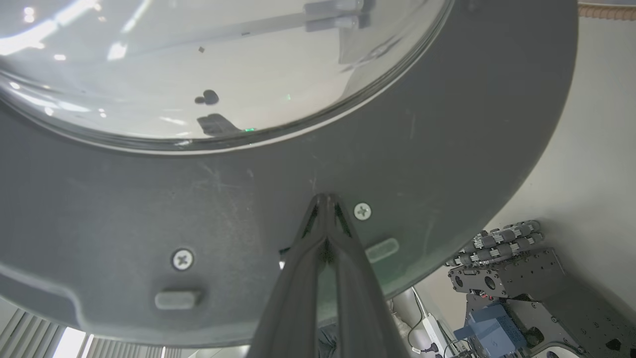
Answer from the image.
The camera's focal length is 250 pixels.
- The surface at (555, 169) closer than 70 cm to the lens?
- yes
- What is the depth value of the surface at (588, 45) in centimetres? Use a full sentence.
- The distance between the camera and the surface at (588, 45) comes out to 34.8 cm.
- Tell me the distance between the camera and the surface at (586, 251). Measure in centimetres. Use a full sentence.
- Along the camera's viewing axis, the surface at (586, 251) is 38.1 cm out.
